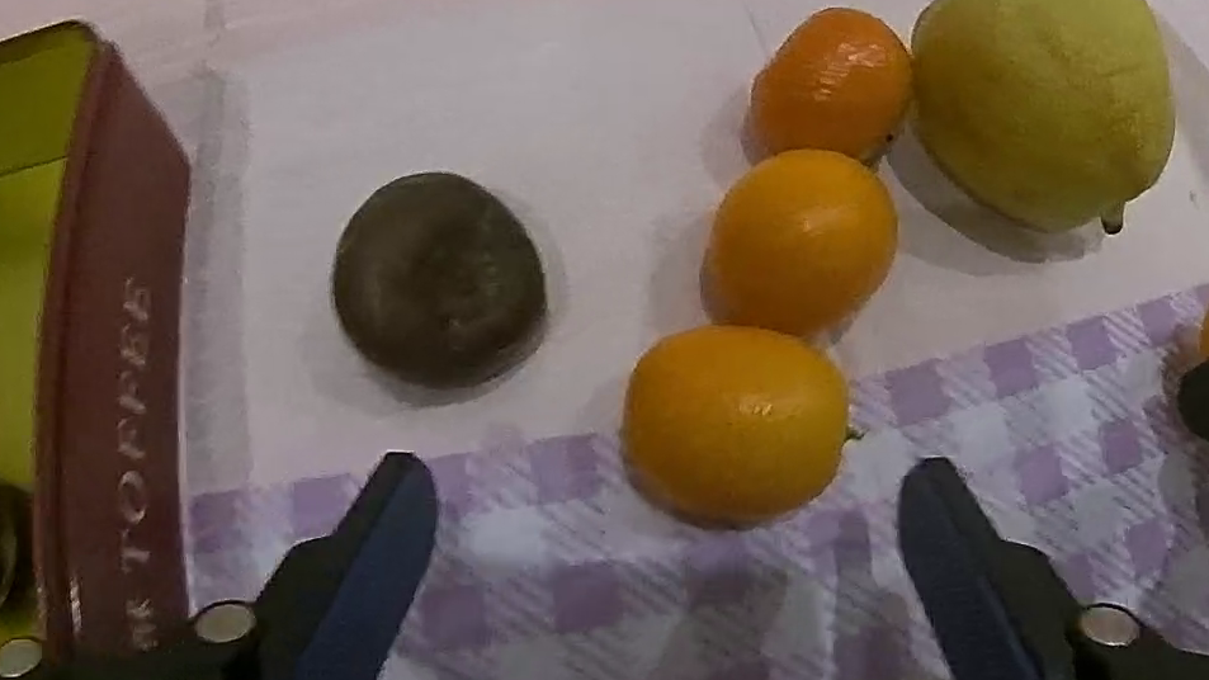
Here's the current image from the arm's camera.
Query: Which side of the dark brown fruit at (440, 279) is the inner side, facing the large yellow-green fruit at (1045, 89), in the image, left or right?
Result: right
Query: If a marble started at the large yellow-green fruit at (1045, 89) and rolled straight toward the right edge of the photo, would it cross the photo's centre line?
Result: no
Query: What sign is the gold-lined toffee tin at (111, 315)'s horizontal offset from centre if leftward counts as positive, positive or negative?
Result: positive
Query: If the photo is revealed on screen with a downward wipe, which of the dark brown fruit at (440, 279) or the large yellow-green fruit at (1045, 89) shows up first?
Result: the large yellow-green fruit
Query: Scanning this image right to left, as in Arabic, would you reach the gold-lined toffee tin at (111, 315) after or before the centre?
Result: after
